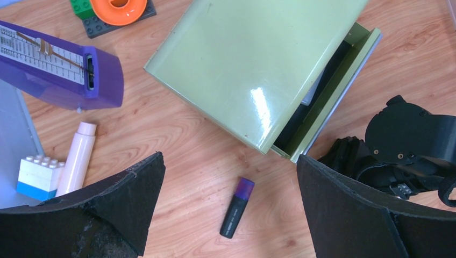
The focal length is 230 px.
L/R offset to the purple-capped black marker seen at (x=241, y=196)	right by 0.017 m
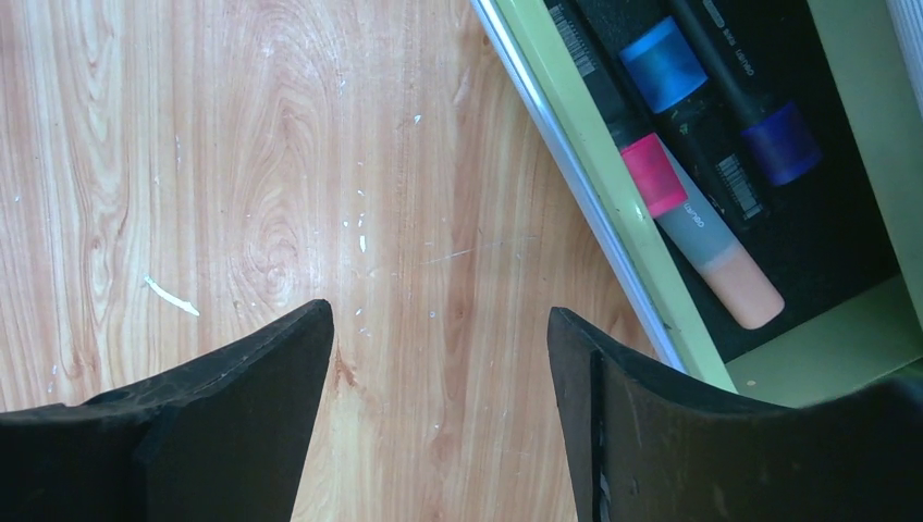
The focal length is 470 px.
L/R offset to the pink cap seen at (x=649, y=165)	right by 0.087 m
